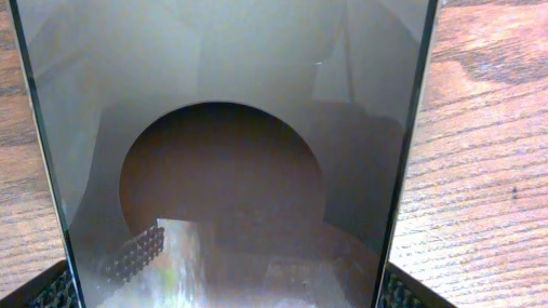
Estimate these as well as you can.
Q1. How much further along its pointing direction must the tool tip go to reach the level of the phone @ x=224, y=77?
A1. Approx. 1.1 centimeters

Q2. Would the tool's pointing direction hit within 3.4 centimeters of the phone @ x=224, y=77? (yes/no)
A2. No

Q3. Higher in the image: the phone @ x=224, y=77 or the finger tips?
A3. The phone @ x=224, y=77

